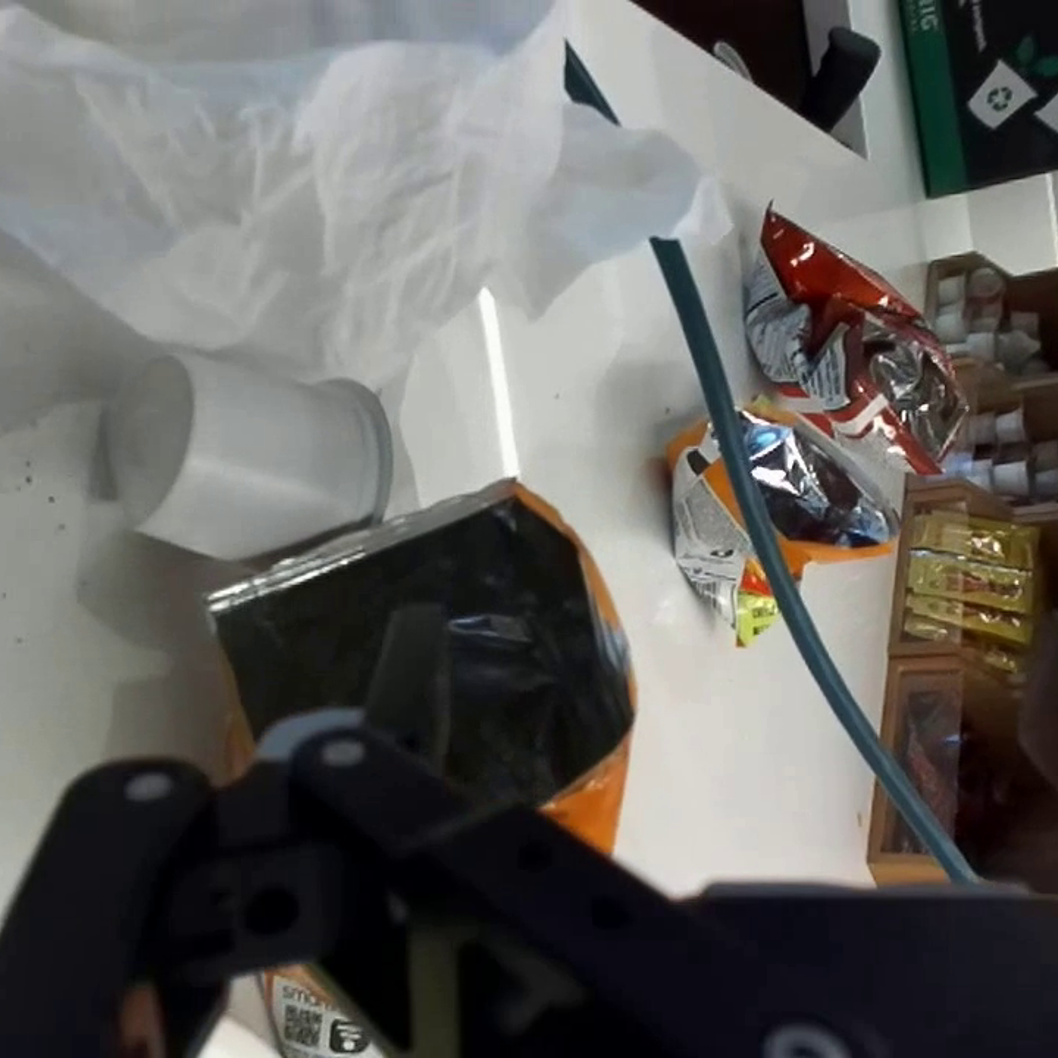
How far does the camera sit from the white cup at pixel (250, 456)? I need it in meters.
0.213 meters
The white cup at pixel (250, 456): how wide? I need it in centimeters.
4.0 centimeters
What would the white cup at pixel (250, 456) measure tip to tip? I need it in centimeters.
6.0 centimeters
